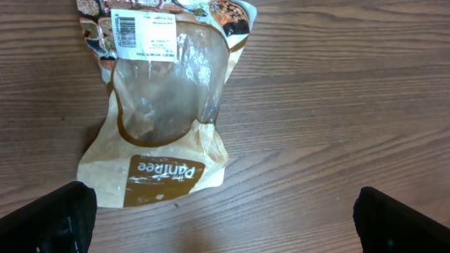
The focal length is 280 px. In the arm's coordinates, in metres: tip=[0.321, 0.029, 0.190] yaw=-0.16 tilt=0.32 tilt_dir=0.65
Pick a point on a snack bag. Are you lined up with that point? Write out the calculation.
Snack bag: at (166, 37)
Going straight down, the gripper lands at: (183, 100)
Gap right in the picture ≈ -0.014 m
Gap up in the picture ≈ 0.054 m
Picture right, in the arm's axes = (cos(yaw), sin(yaw)) = (cos(-0.16), sin(-0.16)) = (0.987, -0.159)
Picture up, in the arm's axes = (-sin(yaw), cos(yaw)) = (0.159, 0.987)
Move = gap right × picture right + gap up × picture up = -0.014 × (0.987, -0.159) + 0.054 × (0.159, 0.987) = (-0.005, 0.056) m
New position = tip + move = (0.321, 0.029) + (-0.005, 0.056) = (0.316, 0.085) m
Length of the move = √((-0.005)² + 0.056²) = 0.056 m
Lined up (within 0.02 m)? 0.056 ≥ 0.02, so no
